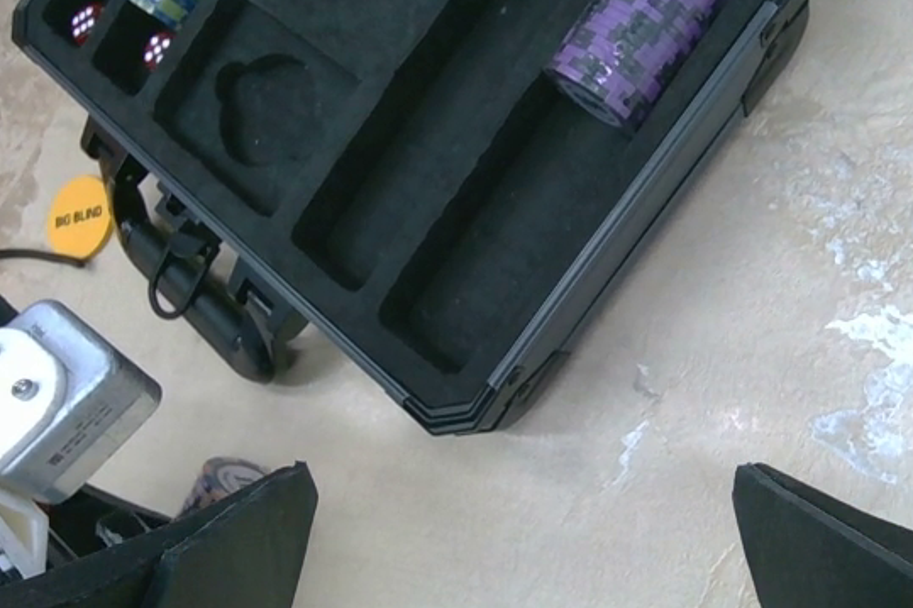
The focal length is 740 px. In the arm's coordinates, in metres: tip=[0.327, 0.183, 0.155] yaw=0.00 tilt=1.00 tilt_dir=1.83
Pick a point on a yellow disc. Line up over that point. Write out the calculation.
Yellow disc: at (80, 214)
Going straight down, the gripper lands at: (664, 462)
Gap right in the picture ~ -0.314 m
Gap up in the picture ~ 0.134 m
Picture right, in the arm's axes = (cos(yaw), sin(yaw)) = (cos(0.00), sin(0.00)) = (1.000, 0.000)
Picture up, in the arm's axes = (-sin(yaw), cos(yaw)) = (0.000, 1.000)
Move = gap right * picture right + gap up * picture up = -0.314 * (1.000, 0.000) + 0.134 * (0.000, 1.000) = (-0.314, 0.134) m
Goal = tip + move = (0.327, 0.183) + (-0.314, 0.134) = (0.013, 0.317) m
Length of the move = sqrt((-0.314)**2 + 0.134**2) = 0.341 m
Lined up before the move (within 0.02 m)? 0.341 >= 0.02, so no
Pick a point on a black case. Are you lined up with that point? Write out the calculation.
Black case: at (349, 126)
Going straight down, the gripper lands at: (664, 462)
Gap right in the picture ~ -0.105 m
Gap up in the picture ~ 0.129 m
Picture right, in the arm's axes = (cos(yaw), sin(yaw)) = (cos(0.00), sin(0.00)) = (1.000, 0.000)
Picture up, in the arm's axes = (-sin(yaw), cos(yaw)) = (0.000, 1.000)
Move = gap right * picture right + gap up * picture up = -0.105 * (1.000, 0.000) + 0.129 * (0.000, 1.000) = (-0.105, 0.129) m
Goal = tip + move = (0.327, 0.183) + (-0.105, 0.129) = (0.222, 0.312) m
Length of the move = sqrt((-0.105)**2 + 0.129**2) = 0.166 m
Lined up (within 0.02 m)? 0.166 >= 0.02, so no
